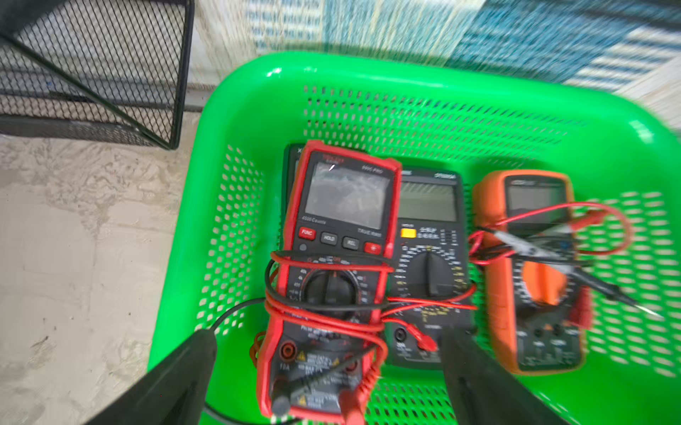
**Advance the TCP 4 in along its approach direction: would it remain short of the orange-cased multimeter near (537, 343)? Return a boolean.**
False

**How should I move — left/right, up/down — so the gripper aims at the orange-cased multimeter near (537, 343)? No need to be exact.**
Right by 7 in, down by 4 in

